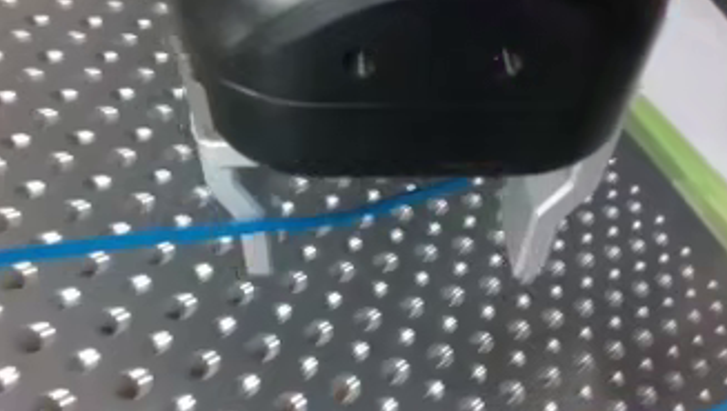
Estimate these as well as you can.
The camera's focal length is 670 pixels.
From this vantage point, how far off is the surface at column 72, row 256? 0.196 metres.
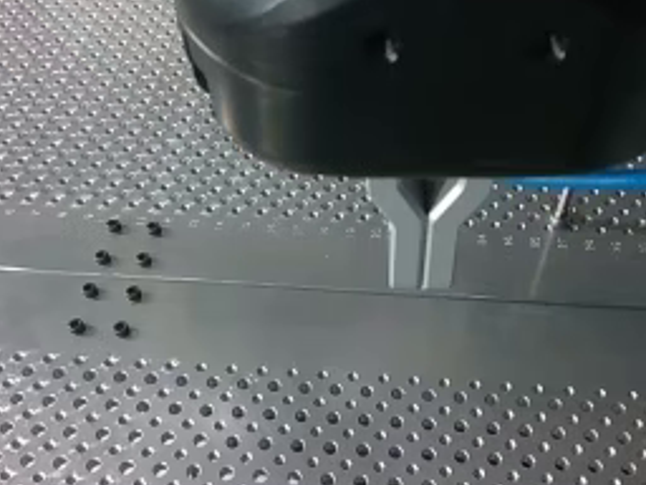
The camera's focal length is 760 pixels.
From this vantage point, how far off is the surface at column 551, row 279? 0.546 metres.
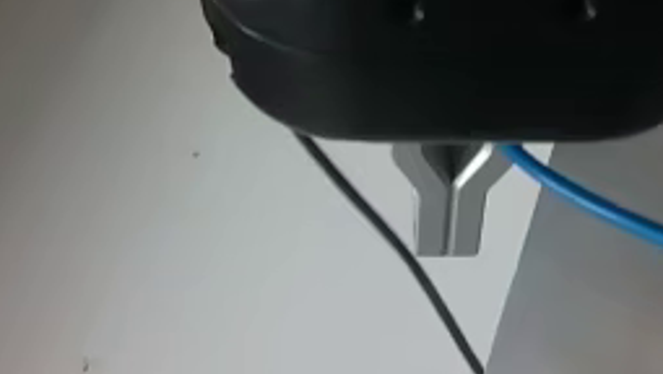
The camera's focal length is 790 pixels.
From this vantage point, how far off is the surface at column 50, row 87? 1.621 metres.
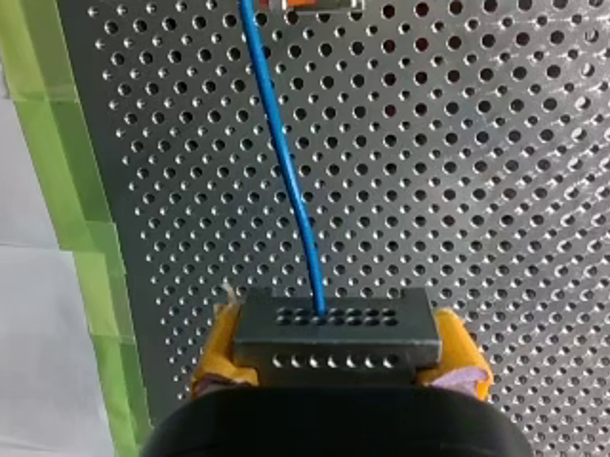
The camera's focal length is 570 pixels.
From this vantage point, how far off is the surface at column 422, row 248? 0.420 metres.
